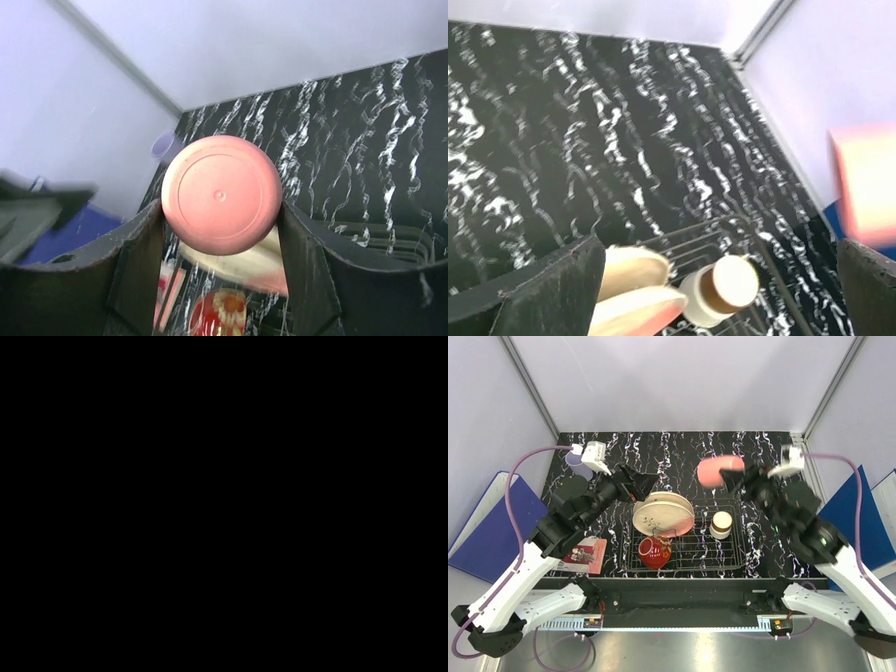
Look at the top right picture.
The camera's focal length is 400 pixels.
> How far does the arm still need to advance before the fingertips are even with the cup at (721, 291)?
13.9 centimetres
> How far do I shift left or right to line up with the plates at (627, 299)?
Left by 7.2 centimetres
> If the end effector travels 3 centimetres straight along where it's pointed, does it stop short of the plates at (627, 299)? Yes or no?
Yes
